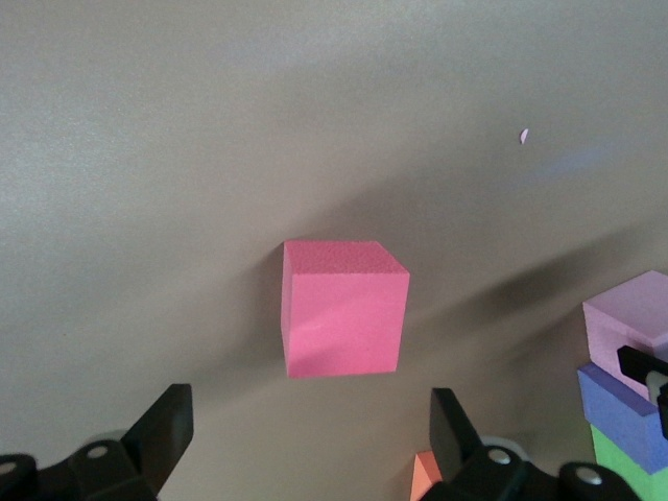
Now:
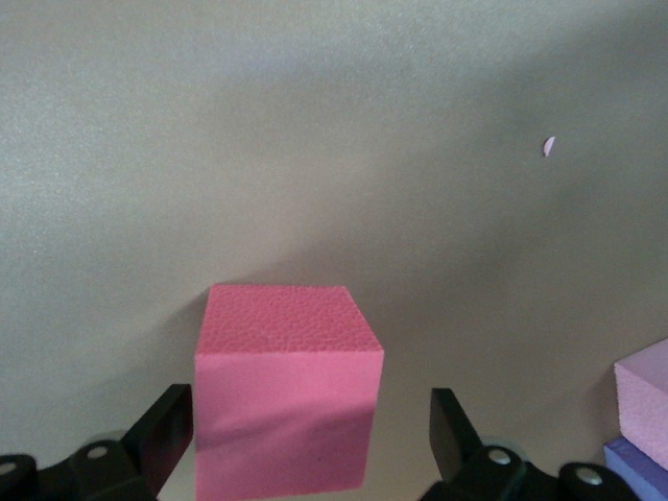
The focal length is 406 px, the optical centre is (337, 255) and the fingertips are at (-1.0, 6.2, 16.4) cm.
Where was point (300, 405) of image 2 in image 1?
[356, 310]
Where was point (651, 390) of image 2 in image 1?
[613, 323]
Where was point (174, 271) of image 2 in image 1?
[252, 233]
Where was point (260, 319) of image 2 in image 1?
[325, 258]
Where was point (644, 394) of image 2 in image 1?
[607, 326]
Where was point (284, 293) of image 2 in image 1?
[336, 245]
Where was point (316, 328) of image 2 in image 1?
[363, 262]
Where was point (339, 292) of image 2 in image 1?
[374, 244]
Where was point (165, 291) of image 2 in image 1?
[246, 248]
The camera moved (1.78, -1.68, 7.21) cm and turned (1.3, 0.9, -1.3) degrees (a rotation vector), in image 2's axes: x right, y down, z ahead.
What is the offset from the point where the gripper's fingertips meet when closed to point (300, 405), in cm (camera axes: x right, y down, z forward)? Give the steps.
Match in image 1: (356, 310)
Lens distortion: small
Without the rotation = (356, 310) rotated by (-1.3, -0.9, 1.3) degrees = (348, 320)
Shift in y = 320 - 405 = -85 px
Pixels from centre = 320 - 255 = 65 px
Depth = (focal length * move down - pixels from centre * move ahead) / shift = (406 * (-1.68) - 65 * 7.21) / (-85) = (-682.08 - 468.65) / (-85) = -1150.73 / (-85) = 13.5 cm
Right of the camera = (x - centre x) * depth / focal length = (300 - 337) * 13.5 / 406 = -1.2 cm
Down from the camera = (y - centre y) * depth / focal length = (405 - 255) * 13.5 / 406 = 5.0 cm
From the fingertips = (right, down, depth) - fingertips = (-1.2, 5.0, 13.5) - (-1.0, 6.2, 16.4) = (-0.2, -1.2, -2.9) cm
Would closing now pinch that exact spot? maybe
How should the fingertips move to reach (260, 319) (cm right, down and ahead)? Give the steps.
Match in image 1: (325, 258)
Lens distortion: small
Without the rotation = (325, 258) rotated by (-1.3, -0.9, 1.3) degrees = (318, 267)
Shift in x = 318 - 260 = 58 px
Pixels from centre = 318 - 337 = -19 px
Depth = (focal length * move right - pixels from centre * move ahead) / shift = (406 * 1.78 - (-19) * 7.21) / 58 = (722.68 - (-136.99)) / 58 = 859.67 / 58 = 14.8 cm
Right of the camera = (x - centre x) * depth / focal length = (260 - 337) * 14.8 / 406 = -2.8 cm
Down from the camera = (y - centre y) * depth / focal length = (319 - 255) * 14.8 / 406 = 2.3 cm
From the fingertips = (right, down, depth) - fingertips = (-2.8, 2.3, 14.8) - (-1.0, 6.2, 16.4) = (-1.8, -3.9, -1.6) cm
Would closing now pinch that exact spot? no
